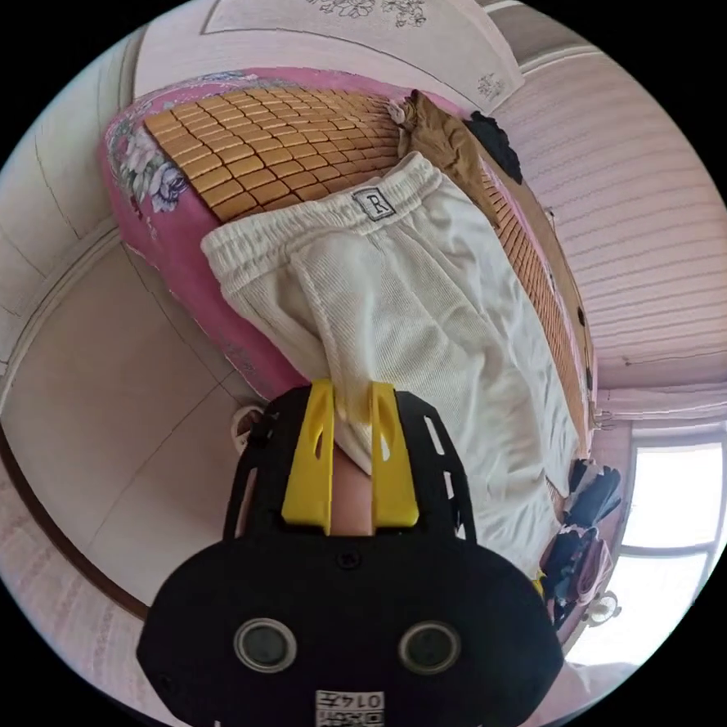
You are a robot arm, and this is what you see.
I'm checking: the surface at (199, 400) further than 0.3 metres from the camera?
Options: No | Yes
Yes
Tell me the distance from the viewpoint to the surface at (455, 214).
Options: 0.175 metres | 0.434 metres | 0.276 metres
0.276 metres
Does the camera see the surface at (186, 254) from a shorter distance than the surface at (273, 473)?
Options: No | Yes
No
What depth would a depth sensor at the camera report for the surface at (207, 388)?
Options: 0.053 metres | 0.554 metres | 0.253 metres | 0.115 metres
0.554 metres
In three-dimensional space, how far apart are the surface at (288, 180) and the surface at (207, 388)?
Options: 0.575 metres | 0.293 metres
0.575 metres
Taking depth into account, what's the distance between the surface at (199, 400) and the surface at (455, 214)?
Options: 1.437 metres | 0.716 metres
0.716 metres
how far is it the surface at (527, 347) to the surface at (273, 473)
Options: 0.261 metres | 0.528 metres
0.528 metres
